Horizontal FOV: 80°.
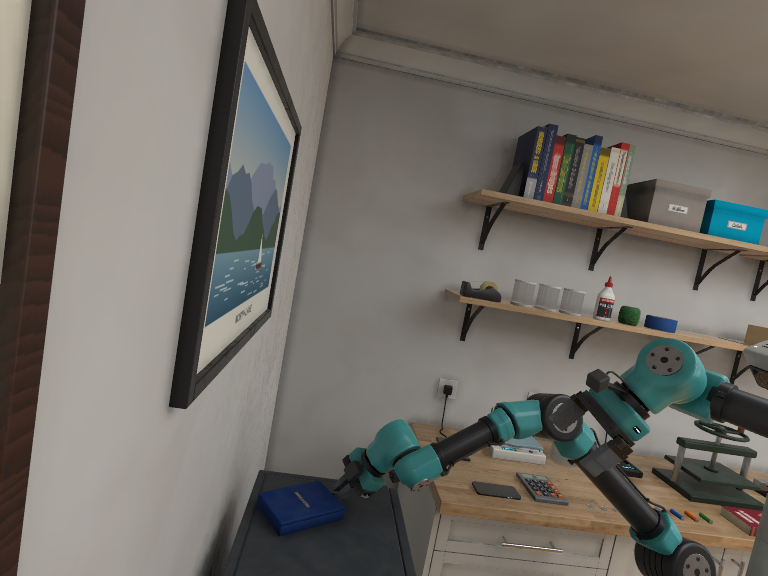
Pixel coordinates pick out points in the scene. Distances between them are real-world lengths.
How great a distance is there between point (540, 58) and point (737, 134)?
993mm

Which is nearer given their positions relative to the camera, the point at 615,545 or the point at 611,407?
the point at 611,407

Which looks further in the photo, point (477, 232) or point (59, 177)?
point (477, 232)

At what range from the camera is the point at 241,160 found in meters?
0.602

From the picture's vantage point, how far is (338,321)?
193.7 cm

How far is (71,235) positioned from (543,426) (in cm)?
102.7

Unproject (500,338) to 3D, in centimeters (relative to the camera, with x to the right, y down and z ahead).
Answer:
(51.0, 22.1, 201.1)

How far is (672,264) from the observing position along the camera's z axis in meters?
2.049

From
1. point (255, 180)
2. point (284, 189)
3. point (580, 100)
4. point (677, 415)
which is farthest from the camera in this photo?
point (677, 415)

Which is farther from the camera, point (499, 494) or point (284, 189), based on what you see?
point (499, 494)

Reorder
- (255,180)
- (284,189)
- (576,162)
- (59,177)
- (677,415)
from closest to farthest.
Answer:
(59,177) → (255,180) → (284,189) → (576,162) → (677,415)

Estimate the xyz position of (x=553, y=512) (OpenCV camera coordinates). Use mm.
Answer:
(537, 712, 1455)

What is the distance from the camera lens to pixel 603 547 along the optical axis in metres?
1.510

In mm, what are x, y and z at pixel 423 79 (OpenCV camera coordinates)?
(161, -847, 1866)

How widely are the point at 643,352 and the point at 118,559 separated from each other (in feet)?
2.450

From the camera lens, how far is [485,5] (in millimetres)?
1445

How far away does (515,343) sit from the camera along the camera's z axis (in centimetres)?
202.0

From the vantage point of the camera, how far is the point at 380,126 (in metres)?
1.869

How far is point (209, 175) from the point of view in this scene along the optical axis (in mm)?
487

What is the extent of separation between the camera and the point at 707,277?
2.071 m

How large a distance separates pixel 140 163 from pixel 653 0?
4.880 ft

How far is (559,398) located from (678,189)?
3.858 ft

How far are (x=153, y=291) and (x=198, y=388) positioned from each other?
180mm
